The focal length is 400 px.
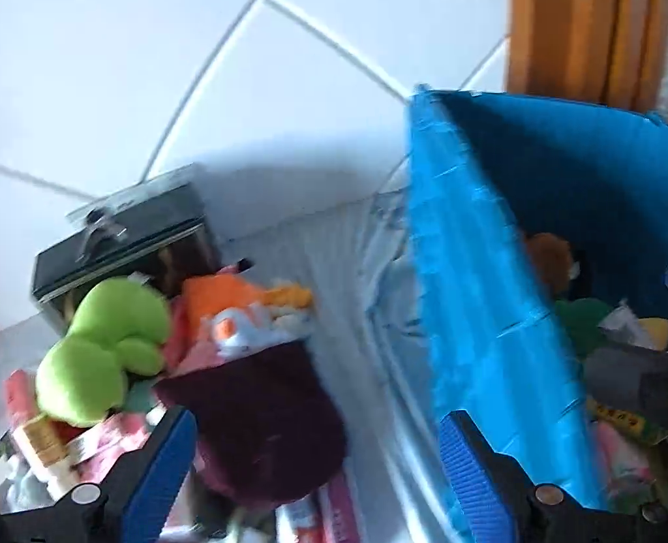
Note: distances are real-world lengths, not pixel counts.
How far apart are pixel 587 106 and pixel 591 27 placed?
261mm

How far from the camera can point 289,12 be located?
0.52 m

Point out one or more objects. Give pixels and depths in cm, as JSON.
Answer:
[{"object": "bin", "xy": [485, 284], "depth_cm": 26.6}]

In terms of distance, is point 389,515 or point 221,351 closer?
point 389,515

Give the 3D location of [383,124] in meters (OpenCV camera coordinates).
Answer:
(0.095, -0.276, 0.717)

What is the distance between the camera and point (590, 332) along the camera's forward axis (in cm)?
41.2

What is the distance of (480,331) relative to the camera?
0.28 meters

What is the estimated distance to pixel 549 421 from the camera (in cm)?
17.7

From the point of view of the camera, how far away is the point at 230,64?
542 millimetres

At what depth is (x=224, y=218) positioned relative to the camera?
0.71 meters

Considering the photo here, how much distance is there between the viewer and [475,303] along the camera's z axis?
28.4 centimetres

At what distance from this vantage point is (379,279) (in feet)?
1.96

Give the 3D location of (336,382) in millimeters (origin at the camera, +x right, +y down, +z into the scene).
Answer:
(4, 142, 504)

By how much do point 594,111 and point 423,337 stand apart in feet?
1.40

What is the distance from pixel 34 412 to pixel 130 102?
0.47 metres

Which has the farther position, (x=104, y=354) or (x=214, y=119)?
(x=214, y=119)

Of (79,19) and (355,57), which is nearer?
(79,19)

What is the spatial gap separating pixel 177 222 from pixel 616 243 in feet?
2.26
